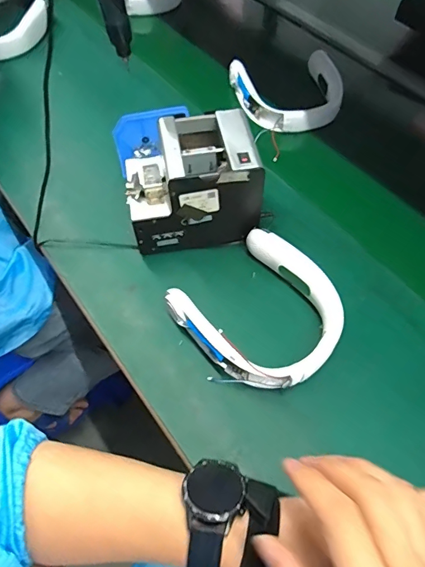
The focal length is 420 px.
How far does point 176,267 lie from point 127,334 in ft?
0.411

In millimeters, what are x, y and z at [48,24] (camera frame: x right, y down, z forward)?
(-386, -610, 1016)

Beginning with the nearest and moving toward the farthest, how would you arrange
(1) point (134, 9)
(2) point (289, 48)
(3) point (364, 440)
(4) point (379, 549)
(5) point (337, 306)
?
(4) point (379, 549) → (5) point (337, 306) → (3) point (364, 440) → (1) point (134, 9) → (2) point (289, 48)

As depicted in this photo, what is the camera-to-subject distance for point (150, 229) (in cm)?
60.3

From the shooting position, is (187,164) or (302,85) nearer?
(187,164)

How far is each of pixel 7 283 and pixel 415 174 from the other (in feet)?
4.365

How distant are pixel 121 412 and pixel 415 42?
1.419m

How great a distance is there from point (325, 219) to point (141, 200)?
0.914 feet

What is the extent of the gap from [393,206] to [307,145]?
0.232 m

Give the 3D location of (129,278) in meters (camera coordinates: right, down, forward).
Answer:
(-0.119, -0.007, 0.608)

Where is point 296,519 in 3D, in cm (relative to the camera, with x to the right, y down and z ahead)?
(5.8, 16.3, 28.6)

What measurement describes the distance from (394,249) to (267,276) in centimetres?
44.9

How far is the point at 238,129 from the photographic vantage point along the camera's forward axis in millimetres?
572

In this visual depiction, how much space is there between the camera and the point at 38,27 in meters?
0.977

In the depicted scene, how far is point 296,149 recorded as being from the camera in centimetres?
87.7

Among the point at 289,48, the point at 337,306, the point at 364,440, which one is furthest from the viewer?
the point at 289,48

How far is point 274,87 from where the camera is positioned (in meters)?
2.073

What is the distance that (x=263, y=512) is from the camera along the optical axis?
11.16 inches

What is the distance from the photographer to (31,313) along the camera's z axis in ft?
2.501

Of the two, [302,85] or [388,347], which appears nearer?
[388,347]

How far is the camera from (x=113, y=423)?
1.247 meters

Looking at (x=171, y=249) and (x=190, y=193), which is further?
(x=171, y=249)

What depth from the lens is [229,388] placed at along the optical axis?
52.8 cm
